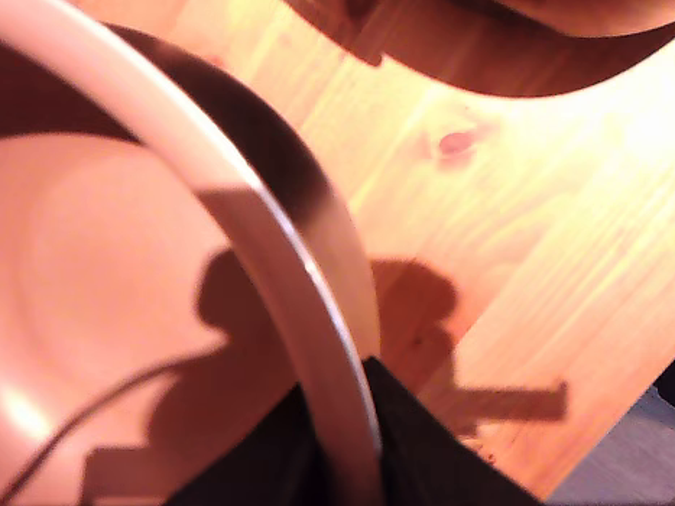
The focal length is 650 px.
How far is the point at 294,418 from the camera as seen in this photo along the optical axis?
10.5 cm

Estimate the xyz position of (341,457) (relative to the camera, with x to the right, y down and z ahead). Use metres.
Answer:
(0.001, 0.031, 0.100)

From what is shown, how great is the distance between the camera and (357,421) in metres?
0.10

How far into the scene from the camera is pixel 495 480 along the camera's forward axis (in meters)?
0.09

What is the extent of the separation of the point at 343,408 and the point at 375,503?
1.6cm

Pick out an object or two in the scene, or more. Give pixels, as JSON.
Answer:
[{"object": "floor", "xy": [641, 456]}]

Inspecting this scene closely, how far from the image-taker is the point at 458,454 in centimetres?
9.3

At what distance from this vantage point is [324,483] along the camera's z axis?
10.3cm

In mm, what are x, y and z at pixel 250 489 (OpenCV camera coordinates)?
(-11, 30, 85)

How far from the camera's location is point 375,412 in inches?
4.18

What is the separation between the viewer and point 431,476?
87mm

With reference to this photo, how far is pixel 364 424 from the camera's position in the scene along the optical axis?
9.8cm
